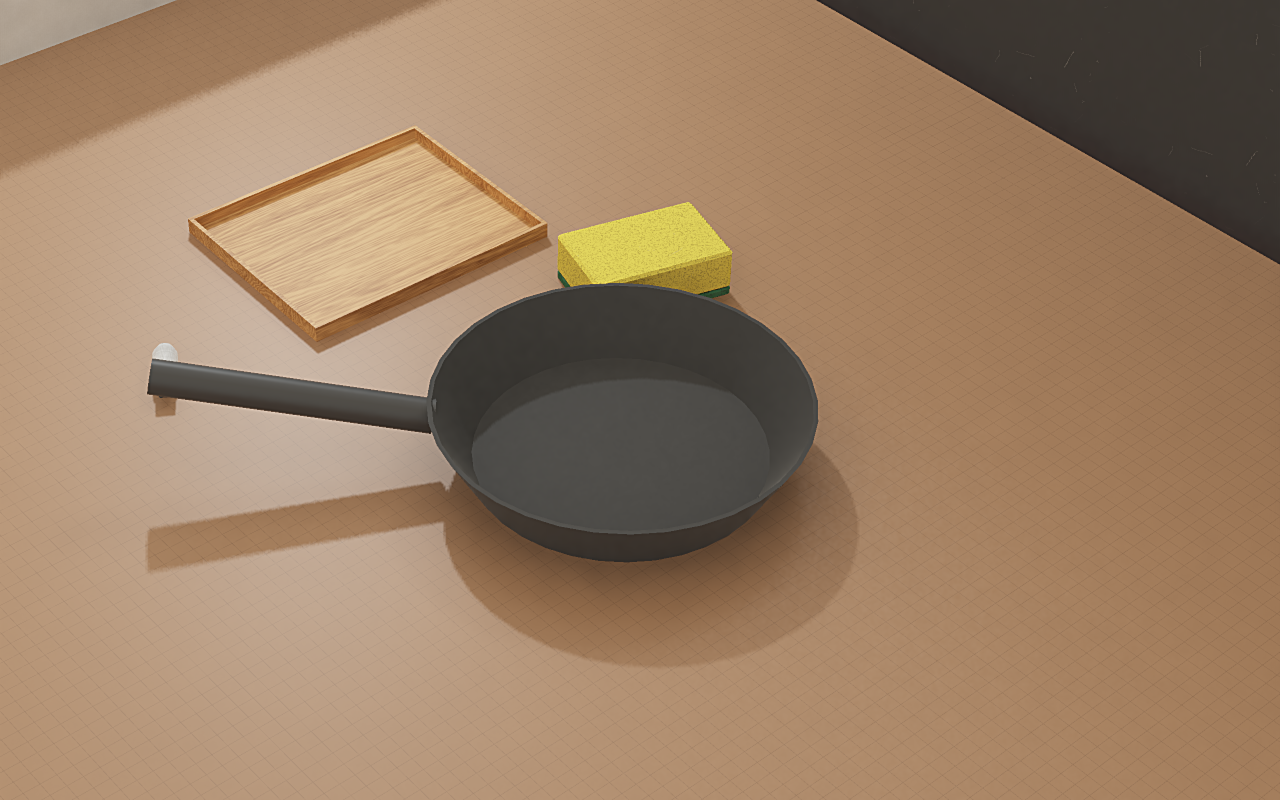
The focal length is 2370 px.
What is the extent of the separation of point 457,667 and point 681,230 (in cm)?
40.1

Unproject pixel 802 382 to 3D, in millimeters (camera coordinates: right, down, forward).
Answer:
(101, -11, 1477)

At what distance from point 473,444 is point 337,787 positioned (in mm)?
284

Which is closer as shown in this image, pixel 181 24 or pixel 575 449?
pixel 575 449

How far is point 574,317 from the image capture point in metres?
1.540

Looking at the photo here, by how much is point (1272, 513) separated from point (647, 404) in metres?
0.394

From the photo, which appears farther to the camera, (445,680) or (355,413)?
(355,413)

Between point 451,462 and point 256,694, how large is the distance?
18.4 centimetres

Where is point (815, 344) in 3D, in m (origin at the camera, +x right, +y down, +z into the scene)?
(0.116, -0.037, 1.574)

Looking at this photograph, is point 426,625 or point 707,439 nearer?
point 426,625

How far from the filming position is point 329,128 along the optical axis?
1.754m

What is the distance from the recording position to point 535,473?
4.789ft

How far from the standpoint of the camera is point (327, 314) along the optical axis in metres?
1.577

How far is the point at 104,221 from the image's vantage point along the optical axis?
165.5cm

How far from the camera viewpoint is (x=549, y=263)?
163.4 centimetres

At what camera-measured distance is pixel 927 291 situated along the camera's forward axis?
162.3 cm

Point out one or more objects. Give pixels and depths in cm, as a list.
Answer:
- tray (366, 231): 165.1 cm

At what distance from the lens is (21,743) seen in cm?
128.3
